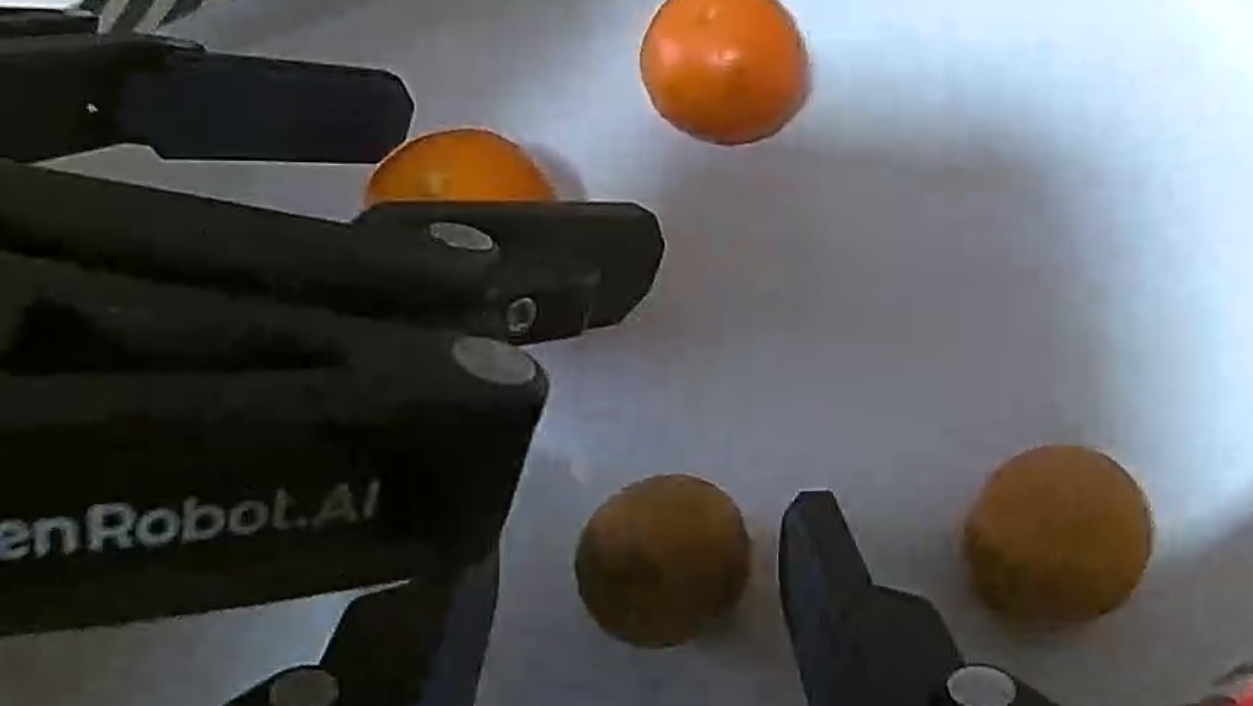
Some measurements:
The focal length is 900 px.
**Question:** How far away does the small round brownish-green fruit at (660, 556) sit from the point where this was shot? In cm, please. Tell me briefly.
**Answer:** 11.6 centimetres.

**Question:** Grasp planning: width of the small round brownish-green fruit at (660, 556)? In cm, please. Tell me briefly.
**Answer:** Around 2.5 centimetres across.

